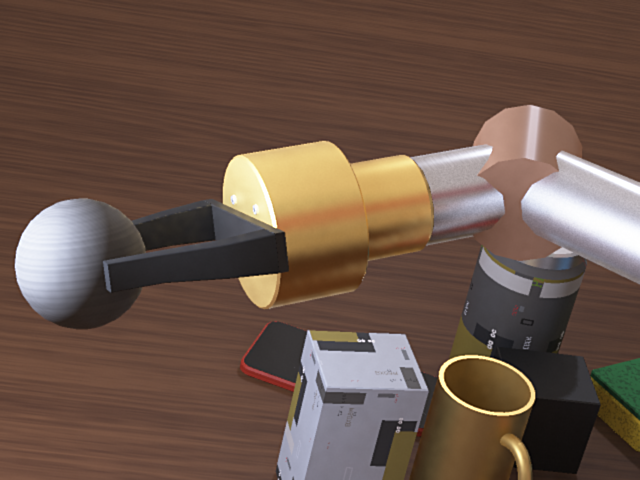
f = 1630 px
Q: Of the two, the box located at column 353, row 408 and the ball located at column 76, row 263, which one is farther back?
A: box
Q: Can you measure the box located at column 353, row 408 to the ball located at column 76, row 263? In m, please. Number only.
A: 0.3
Q: What's the distance to the spot at column 127, row 346 from the camera position? In m, please. Number only.
A: 1.3
Q: If I'm looking through this camera, how far away is the spot at column 468, row 349? In m, please. Number only.
A: 1.3
Q: Which lies at the greater depth: the spot at column 398, row 1 or the spot at column 414, row 144?
A: spot at column 398, row 1
Q: Depth estimate for the spot at column 453, row 238, please. In m, please. Number only.
A: 0.9
Q: In this picture, how far from the camera is the spot at column 427, row 281? In m, please. Number only.
A: 1.4
Q: please estimate depth for the spot at column 458, row 244
In m, please. Number only.
A: 1.5
